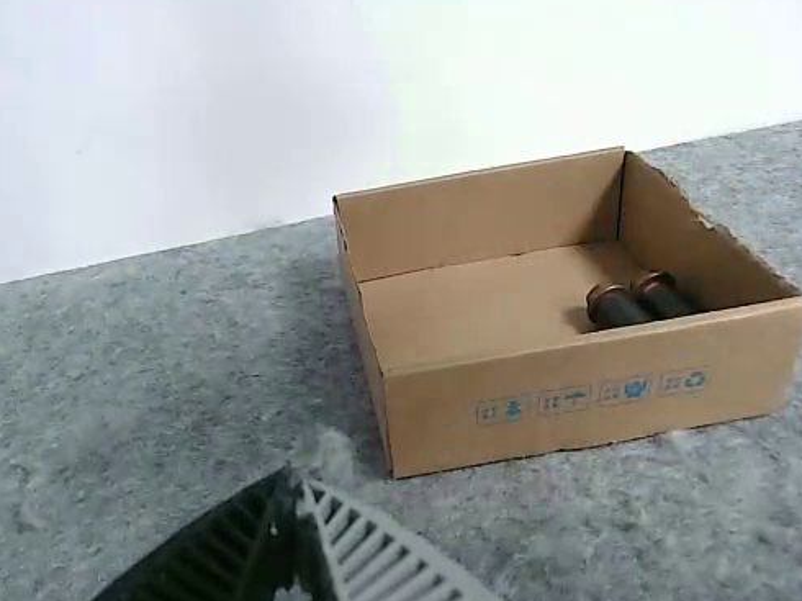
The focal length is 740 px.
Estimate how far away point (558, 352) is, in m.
0.251
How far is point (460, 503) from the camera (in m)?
0.267
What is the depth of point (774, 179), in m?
0.427
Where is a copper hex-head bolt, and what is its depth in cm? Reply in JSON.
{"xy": [611, 305], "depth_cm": 32.1}
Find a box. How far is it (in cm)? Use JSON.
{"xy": [470, 272], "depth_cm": 38.5}
